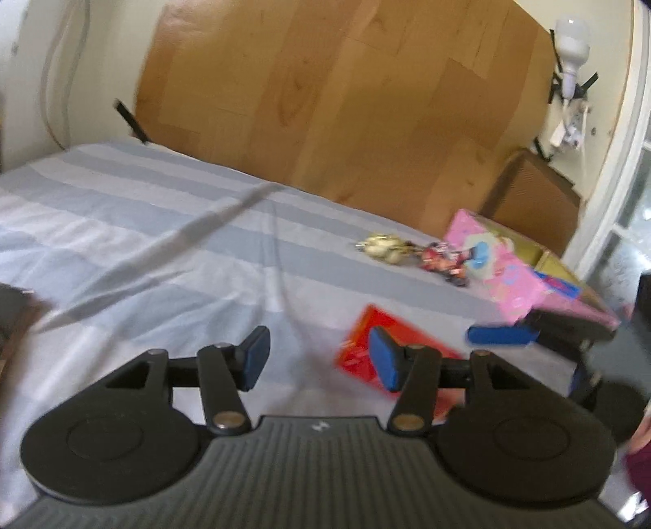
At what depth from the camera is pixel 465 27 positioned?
1.144 ft

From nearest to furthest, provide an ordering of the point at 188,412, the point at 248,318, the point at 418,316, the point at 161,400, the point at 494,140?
the point at 161,400
the point at 188,412
the point at 248,318
the point at 418,316
the point at 494,140

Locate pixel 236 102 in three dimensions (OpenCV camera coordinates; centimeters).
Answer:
(-13.0, -25.1, 41.2)

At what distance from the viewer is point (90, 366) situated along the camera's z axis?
0.114 metres

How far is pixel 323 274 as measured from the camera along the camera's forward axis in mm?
274

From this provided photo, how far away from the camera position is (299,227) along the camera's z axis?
347 mm

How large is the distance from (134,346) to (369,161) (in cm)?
44.6

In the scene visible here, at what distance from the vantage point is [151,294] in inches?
6.82

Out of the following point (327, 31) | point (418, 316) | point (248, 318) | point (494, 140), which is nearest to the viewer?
point (248, 318)

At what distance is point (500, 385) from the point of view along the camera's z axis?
77mm

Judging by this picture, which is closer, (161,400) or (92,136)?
(161,400)

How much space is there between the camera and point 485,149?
0.475 meters

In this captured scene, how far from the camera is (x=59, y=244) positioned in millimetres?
168

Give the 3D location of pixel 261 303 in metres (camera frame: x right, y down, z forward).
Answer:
(-0.041, 0.027, 0.209)

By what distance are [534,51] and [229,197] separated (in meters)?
0.619

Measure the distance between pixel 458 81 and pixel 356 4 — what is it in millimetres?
209

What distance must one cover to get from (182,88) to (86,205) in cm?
27.8

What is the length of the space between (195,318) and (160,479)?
0.142 meters

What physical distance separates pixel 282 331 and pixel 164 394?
125mm

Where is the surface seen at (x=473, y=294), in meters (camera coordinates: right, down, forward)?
(0.199, 0.039, 0.356)

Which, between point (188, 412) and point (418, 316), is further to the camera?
point (418, 316)

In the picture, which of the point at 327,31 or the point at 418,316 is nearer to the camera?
the point at 418,316

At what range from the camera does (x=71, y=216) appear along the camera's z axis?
202mm
